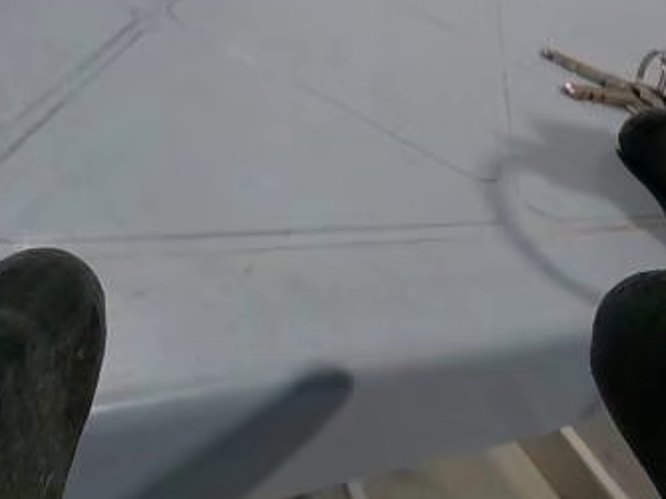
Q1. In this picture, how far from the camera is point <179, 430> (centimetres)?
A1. 12.8 centimetres

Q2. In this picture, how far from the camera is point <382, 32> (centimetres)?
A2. 28.0 centimetres

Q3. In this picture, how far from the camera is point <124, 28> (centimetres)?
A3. 21.0 centimetres

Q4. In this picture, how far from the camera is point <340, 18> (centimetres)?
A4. 27.5 centimetres

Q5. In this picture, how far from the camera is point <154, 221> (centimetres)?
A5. 15.4 centimetres

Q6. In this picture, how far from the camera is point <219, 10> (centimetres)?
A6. 24.2 centimetres

